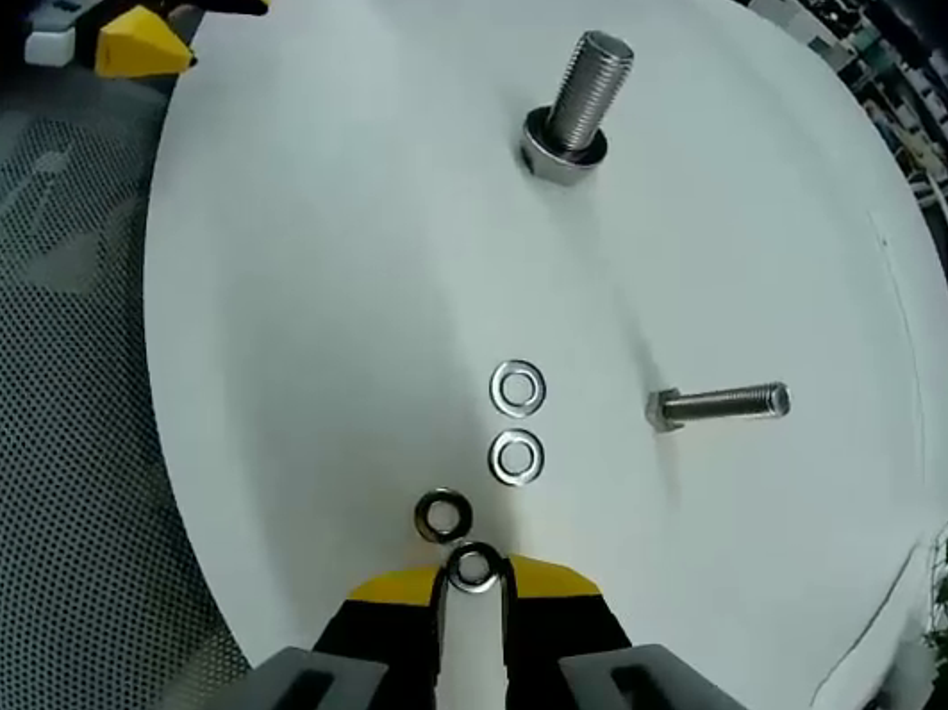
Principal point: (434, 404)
The camera defines the axes x right, y down, z forward. What's the position of the smaller bolt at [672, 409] relative to it in centimeters? (7.9, 0.5, 12.3)
What is the position of the washer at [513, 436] expressed in the camera frame? Axes: x right, y down, z forward. Answer in centimeters. (1.9, 1.3, 12.8)
